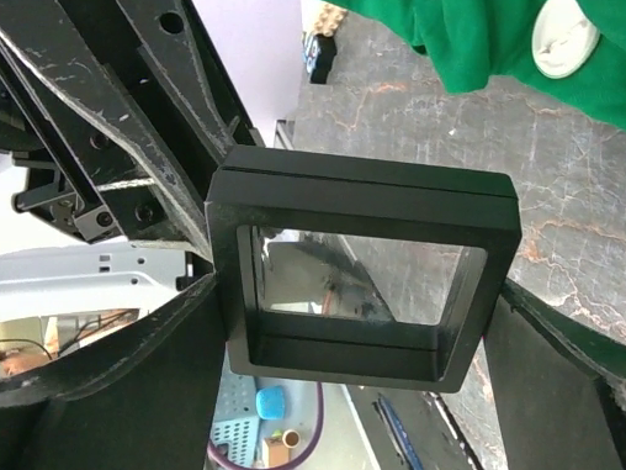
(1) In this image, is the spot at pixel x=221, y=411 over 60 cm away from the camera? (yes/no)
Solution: Yes
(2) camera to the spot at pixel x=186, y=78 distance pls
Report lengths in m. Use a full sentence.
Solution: The spot at pixel x=186, y=78 appears at a camera distance of 0.165 m.
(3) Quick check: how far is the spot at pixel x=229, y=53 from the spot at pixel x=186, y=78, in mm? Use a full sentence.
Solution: The 3D distance between the spot at pixel x=229, y=53 and the spot at pixel x=186, y=78 comes to 592 mm.
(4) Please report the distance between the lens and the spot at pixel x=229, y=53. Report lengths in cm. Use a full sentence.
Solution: From the viewpoint of this photo, the spot at pixel x=229, y=53 is 72.0 cm away.
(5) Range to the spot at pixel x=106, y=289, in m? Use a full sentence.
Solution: Relative to the camera, the spot at pixel x=106, y=289 sits at a depth of 0.463 m.
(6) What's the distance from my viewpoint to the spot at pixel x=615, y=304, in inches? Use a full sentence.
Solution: In camera coordinates, the spot at pixel x=615, y=304 has a depth of 8.5 in.
